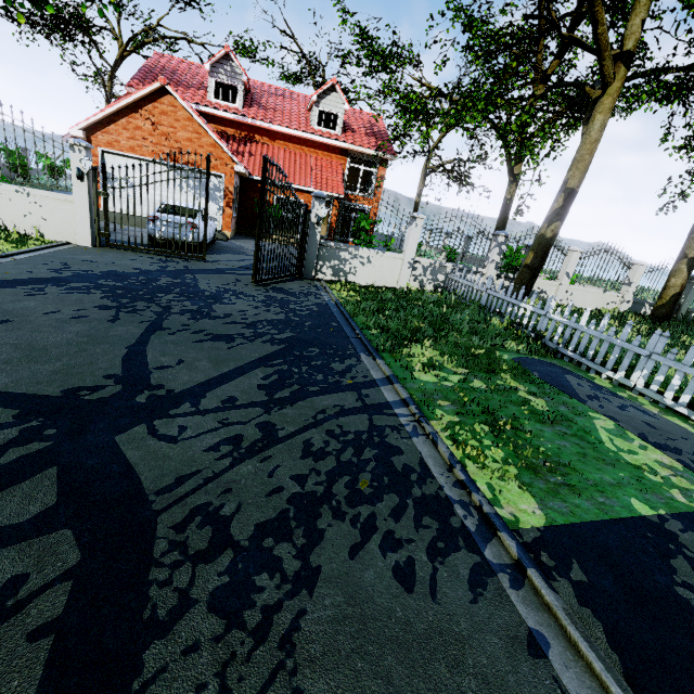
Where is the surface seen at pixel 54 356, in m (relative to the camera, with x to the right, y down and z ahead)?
(-3.23, 0.10, 3.83)

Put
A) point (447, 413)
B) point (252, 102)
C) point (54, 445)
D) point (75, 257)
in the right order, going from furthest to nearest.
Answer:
point (252, 102) > point (75, 257) > point (447, 413) > point (54, 445)

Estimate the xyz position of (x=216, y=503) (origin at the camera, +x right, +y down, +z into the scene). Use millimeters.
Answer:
(-909, 1090, 2414)

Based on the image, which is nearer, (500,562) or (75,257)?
(500,562)

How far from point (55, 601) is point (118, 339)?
136 inches

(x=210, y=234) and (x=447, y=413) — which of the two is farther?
(x=210, y=234)

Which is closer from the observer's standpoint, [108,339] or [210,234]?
[108,339]

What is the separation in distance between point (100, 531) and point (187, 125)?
17983 millimetres

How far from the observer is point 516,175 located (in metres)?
18.5

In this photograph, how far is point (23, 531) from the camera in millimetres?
1981

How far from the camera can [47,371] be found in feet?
11.6

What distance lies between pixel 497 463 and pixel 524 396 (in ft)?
6.56

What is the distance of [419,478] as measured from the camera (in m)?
3.09

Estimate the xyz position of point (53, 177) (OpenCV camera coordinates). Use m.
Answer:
(-23.31, -13.49, 27.58)

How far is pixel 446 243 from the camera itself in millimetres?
28969

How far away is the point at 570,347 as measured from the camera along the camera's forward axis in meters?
7.32

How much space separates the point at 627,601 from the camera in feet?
7.46

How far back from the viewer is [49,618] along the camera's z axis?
1.63 meters

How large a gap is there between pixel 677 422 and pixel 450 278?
7.96m

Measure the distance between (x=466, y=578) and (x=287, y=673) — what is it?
123cm

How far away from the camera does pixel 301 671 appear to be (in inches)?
64.0

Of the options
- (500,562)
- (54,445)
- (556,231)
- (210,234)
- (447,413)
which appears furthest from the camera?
(210,234)

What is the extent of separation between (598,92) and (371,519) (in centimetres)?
1490
